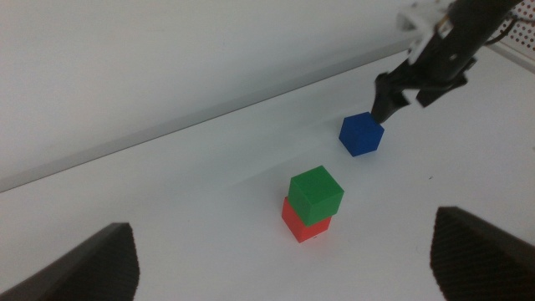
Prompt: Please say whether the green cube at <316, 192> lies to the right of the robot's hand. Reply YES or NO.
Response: YES

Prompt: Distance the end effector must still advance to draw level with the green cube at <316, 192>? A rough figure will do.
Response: ~32 cm

